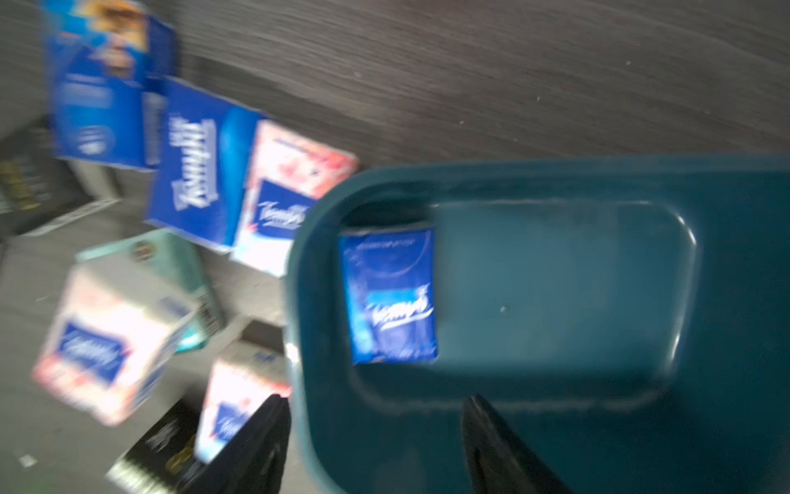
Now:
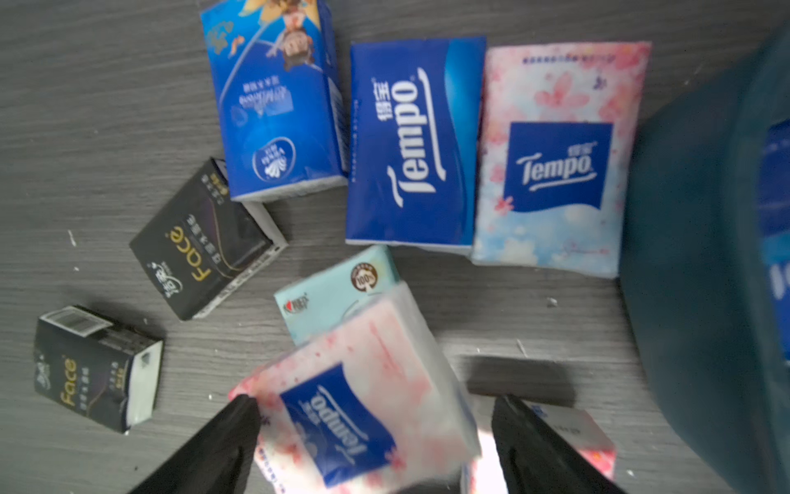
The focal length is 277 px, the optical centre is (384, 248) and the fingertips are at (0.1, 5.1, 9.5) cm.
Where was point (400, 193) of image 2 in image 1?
[178, 201]
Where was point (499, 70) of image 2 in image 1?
[261, 139]
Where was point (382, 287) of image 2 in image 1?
[154, 261]
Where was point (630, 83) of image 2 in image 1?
[332, 179]
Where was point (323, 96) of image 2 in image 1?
[136, 107]
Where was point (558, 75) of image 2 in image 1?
[292, 158]
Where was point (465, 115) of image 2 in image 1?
[234, 162]
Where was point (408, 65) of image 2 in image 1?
[201, 113]
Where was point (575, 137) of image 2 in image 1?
[296, 199]
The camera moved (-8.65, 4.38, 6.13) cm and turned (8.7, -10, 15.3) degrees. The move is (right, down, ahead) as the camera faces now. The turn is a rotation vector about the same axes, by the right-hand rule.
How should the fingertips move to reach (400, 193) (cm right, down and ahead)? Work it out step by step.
Match in image 1: (178, 201)
Lens distortion: small
With the camera's turn undone = (178, 201) rotated by (-8.7, 10, -15.3) degrees = (246, 290)
Disparity in x = 246 − 400 = -154 px
Pixels from centre = 246 − 384 = -138 px
Depth = (focal length × move right − pixels from centre × move ahead) ÷ disparity = (277 × (-8.65) − (-138) × 6.13) ÷ (-154) = (-2396.05 − (-845.94)) ÷ (-154) = -1550.11 ÷ (-154) = 10.1 cm
Right of the camera = (x − centre x) × depth ÷ focal length = (400 − 384) × 10.1 ÷ 277 = 0.6 cm
Down from the camera = (y − centre y) × depth ÷ focal length = (193 − 248) × 10.1 ÷ 277 = -2.0 cm
Offset = (right, down, depth) − fingertips = (0.6, -2.0, 10.1) − (0.1, 5.1, 9.5) = (0.5, -7.1, 0.6) cm
Between the fingers? no
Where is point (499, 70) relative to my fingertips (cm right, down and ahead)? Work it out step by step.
Match in image 1: (261, 139)
Lens distortion: small
With the camera's turn undone = (261, 139) rotated by (-8.7, 10, -15.3) degrees = (302, 216)
Disparity in x = 302 − 499 = -197 px
Pixels from centre = 302 − 384 = -82 px
Depth = (focal length × move right − pixels from centre × move ahead) ÷ disparity = (277 × (-8.65) − (-82) × 6.13) ÷ (-197) = (-2396.05 − (-502.66)) ÷ (-197) = -1893.39 ÷ (-197) = 9.6 cm
Right of the camera ≈ 4.0 cm
Down from the camera ≈ -5.8 cm
Offset = (right, down, depth) − fingertips = (4.0, -5.8, 9.6) − (0.1, 5.1, 9.5) = (3.9, -10.9, 0.1) cm
Between the fingers? no
